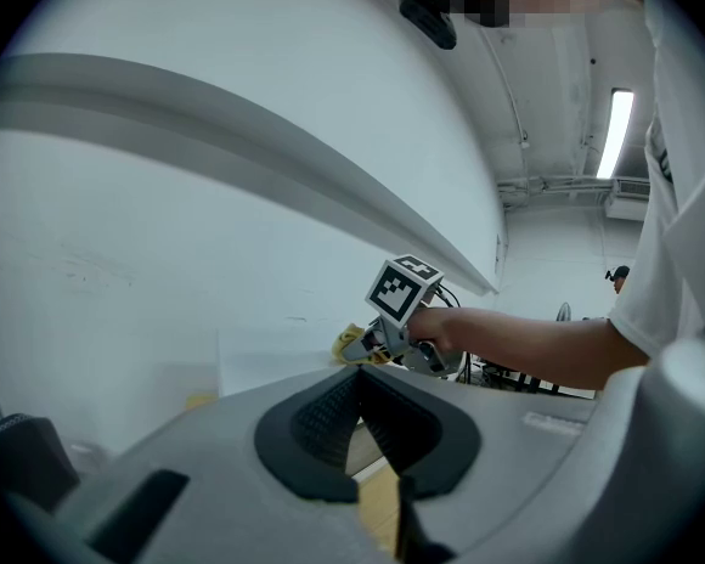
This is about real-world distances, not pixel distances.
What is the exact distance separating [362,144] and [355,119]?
0.090m

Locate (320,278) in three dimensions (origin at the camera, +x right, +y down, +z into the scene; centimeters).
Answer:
(-11.6, -1.1, 65.1)

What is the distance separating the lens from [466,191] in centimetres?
119.1

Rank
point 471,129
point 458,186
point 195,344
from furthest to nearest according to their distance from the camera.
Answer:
point 471,129 > point 458,186 > point 195,344

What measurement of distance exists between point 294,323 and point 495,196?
302.8 centimetres

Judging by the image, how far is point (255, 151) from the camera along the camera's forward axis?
1.491ft

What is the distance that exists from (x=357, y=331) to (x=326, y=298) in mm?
379

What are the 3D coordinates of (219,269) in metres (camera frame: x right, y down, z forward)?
(-0.366, -0.034, 0.441)

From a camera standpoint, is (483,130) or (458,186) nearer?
(458,186)

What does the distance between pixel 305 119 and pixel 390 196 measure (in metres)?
0.396

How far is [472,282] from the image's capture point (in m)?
1.886

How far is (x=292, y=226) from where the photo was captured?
56.8cm

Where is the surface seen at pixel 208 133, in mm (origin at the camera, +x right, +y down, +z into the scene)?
(-416, -427, 355)

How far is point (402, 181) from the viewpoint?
65.8 centimetres

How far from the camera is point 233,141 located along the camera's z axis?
40.8 centimetres

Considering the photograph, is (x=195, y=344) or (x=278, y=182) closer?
(x=195, y=344)

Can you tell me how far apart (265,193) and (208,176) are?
17.4 cm

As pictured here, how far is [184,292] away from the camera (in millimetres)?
384

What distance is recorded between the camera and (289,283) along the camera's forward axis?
0.580 m

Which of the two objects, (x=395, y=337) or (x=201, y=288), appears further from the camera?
(x=201, y=288)

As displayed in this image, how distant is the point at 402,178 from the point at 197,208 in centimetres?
70.9

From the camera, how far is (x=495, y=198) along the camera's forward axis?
207.9 cm

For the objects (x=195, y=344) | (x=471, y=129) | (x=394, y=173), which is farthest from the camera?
(x=471, y=129)
